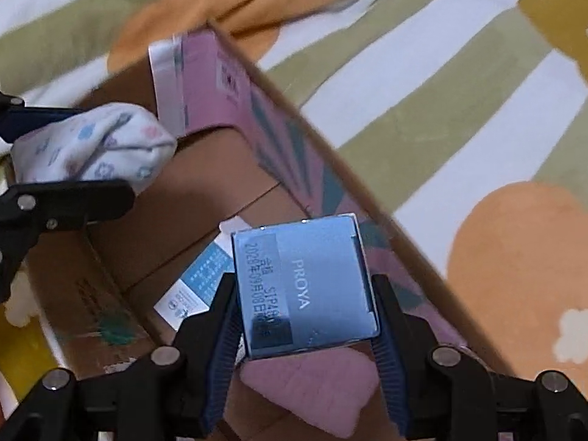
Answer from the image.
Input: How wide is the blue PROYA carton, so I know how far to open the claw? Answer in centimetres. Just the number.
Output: 3.6
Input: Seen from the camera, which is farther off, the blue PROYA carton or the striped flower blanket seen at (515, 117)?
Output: striped flower blanket
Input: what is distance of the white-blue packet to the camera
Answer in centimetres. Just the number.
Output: 23.2
